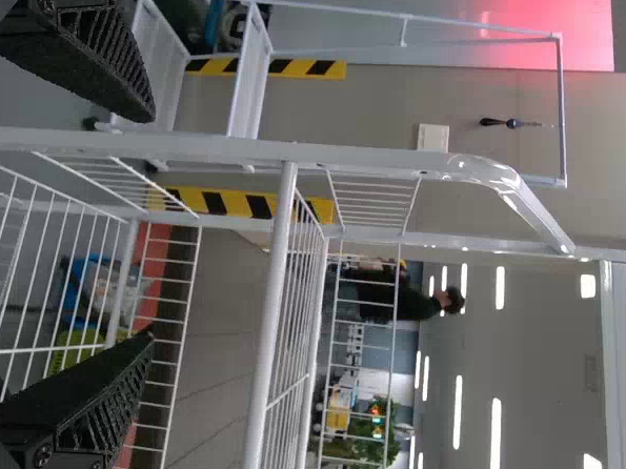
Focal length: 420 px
Which of the point at (436, 226) and the point at (360, 19) is at the greater distance from the camera?
Answer: point at (360, 19)
So how far away from us is the point at (329, 139) in this picture? Use centimeters.
Answer: 168
how far apart the point at (271, 189) and the point at (329, 139)
Use centimeters.
Answer: 32
Depth reading at the point at (412, 84)? Use centimeters.
Answer: 169
Distance of the point at (271, 189) from the lens? Use centimeters.
Answer: 165
Under 200 centimeters from the camera, the point at (439, 212)? (Y/N)
Answer: Y
For this image, determine the depth of the point at (324, 188). Use centimeters.
Answer: 164
